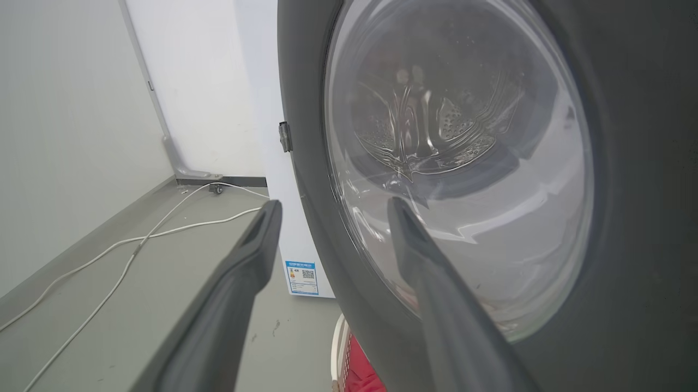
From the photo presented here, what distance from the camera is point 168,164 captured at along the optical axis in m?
1.194

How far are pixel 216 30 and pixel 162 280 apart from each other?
85.9 cm

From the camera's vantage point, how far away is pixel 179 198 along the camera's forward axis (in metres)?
1.197

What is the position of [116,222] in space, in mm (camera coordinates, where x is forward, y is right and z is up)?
(954, -837, -120)

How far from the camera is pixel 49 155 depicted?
72.9 cm

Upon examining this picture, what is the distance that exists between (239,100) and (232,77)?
0.088 meters

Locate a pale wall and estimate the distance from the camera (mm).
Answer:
(65, 135), 770 mm

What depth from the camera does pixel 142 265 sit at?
2.740 ft

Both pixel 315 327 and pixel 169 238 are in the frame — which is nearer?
pixel 315 327

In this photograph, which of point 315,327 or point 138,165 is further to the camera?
point 138,165

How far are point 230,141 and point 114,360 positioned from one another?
832 millimetres

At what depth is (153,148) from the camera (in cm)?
110.8

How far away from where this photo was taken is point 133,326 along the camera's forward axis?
2.130 feet

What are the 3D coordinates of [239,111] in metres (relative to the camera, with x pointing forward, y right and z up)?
(1.084, -0.434, 0.318)

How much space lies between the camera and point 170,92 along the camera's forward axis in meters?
1.078

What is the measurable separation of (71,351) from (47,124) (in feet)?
2.026

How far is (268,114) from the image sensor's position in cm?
43.5

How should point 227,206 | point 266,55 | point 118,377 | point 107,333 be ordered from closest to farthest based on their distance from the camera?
1. point 266,55
2. point 118,377
3. point 107,333
4. point 227,206
